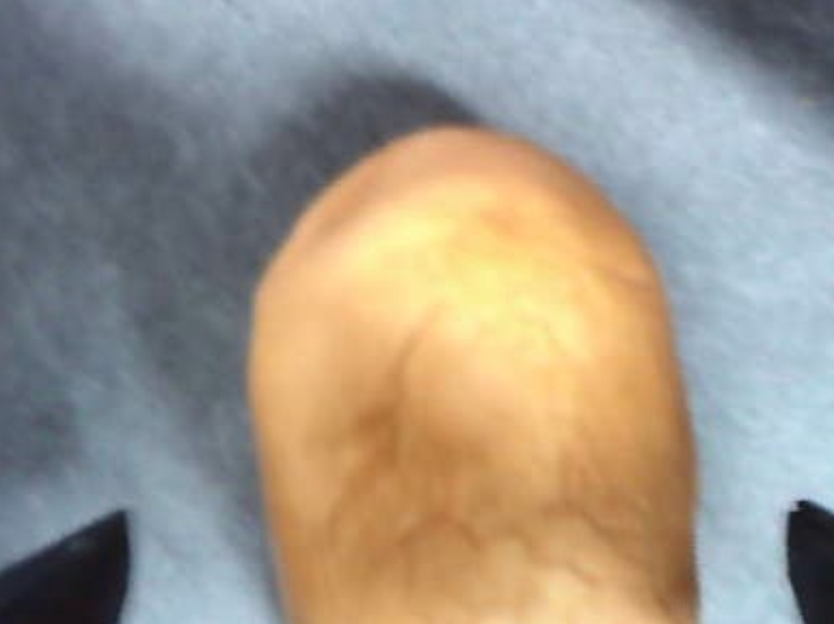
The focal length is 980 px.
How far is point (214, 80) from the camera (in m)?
0.154
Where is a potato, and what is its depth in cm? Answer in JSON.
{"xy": [480, 493], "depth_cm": 10.6}
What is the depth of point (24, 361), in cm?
15.1
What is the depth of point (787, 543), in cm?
13.4
